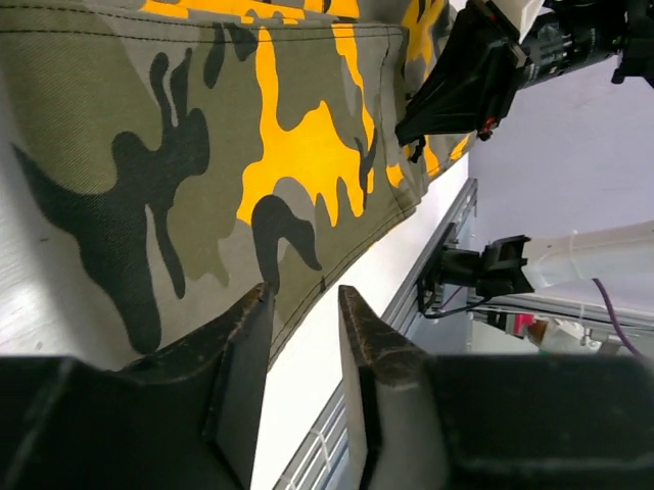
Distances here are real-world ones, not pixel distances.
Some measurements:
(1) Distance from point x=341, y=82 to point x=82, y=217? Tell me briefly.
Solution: 21.8 centimetres or so.
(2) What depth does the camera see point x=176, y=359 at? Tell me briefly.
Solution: Estimated at 7.8 centimetres.
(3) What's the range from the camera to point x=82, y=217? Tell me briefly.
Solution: That's 14.7 centimetres.
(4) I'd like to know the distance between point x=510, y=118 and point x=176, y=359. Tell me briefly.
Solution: Somewhere around 85.5 centimetres.
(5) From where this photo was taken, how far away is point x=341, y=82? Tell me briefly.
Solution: Roughly 30.1 centimetres.
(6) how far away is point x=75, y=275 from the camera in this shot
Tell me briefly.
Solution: It's 15.8 centimetres away.
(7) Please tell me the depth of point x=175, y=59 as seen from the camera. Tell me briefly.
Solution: Roughly 17.4 centimetres.
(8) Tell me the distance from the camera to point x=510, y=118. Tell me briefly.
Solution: It's roughly 78.0 centimetres from the lens.
